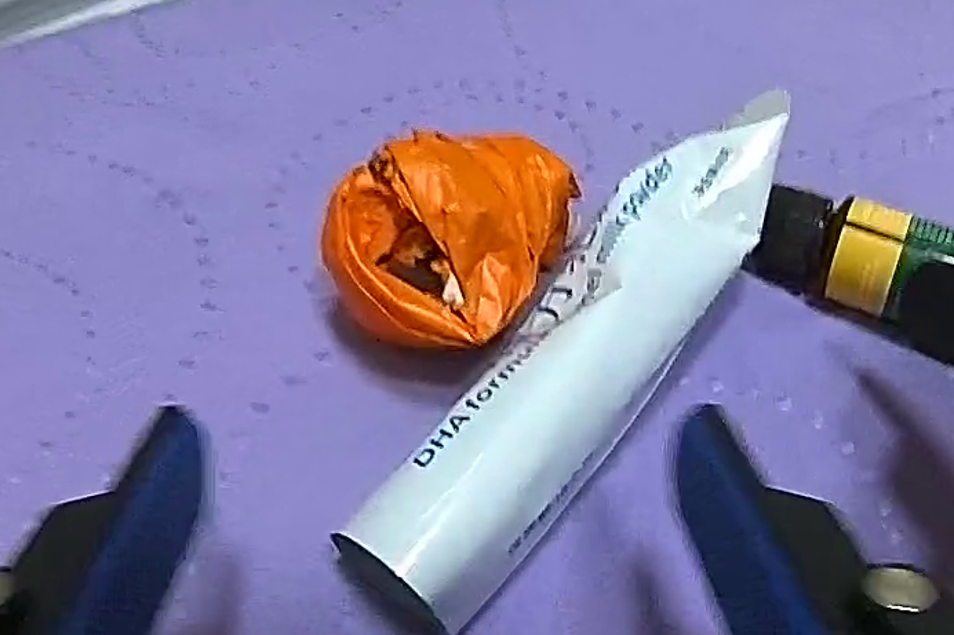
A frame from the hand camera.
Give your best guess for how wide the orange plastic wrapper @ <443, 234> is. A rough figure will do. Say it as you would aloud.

five centimetres

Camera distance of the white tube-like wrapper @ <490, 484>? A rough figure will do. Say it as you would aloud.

thirteen centimetres

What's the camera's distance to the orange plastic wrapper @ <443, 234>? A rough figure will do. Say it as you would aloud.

sixteen centimetres

